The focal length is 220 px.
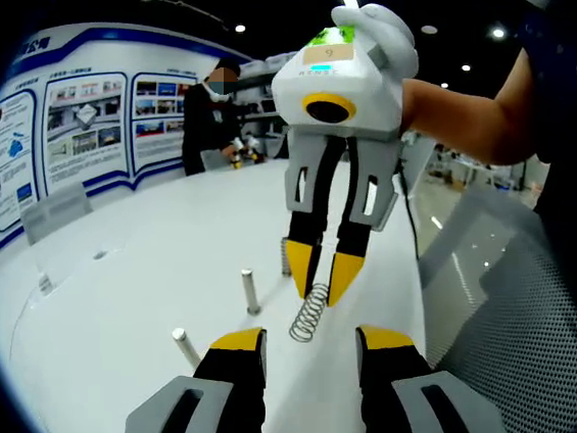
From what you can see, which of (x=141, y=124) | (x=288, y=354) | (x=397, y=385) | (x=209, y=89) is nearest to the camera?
(x=397, y=385)

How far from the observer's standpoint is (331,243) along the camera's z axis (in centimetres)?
39.0

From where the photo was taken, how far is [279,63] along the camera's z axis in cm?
204.7

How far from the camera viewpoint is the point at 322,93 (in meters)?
0.088

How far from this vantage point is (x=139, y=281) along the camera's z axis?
27.9 cm

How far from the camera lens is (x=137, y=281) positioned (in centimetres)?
27.8

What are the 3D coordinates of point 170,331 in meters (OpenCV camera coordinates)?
(-0.140, 0.128, 0.197)

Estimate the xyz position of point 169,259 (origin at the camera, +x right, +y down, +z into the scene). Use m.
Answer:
(-0.216, 0.074, 0.342)

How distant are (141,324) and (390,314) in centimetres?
30.7

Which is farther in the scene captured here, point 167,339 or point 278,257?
point 278,257

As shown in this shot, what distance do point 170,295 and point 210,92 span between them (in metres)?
1.455

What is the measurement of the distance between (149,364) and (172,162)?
8.133 feet

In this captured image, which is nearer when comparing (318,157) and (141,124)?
(318,157)

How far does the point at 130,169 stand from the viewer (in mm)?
1724

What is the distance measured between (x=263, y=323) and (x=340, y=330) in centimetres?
8.4

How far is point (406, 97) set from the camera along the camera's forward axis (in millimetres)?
148

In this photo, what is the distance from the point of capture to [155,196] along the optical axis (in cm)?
79.5

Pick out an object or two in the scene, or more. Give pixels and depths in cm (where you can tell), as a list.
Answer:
- standing person (206, 126): 130.7 cm
- spring (307, 316)
- desk (128, 274): 29.2 cm
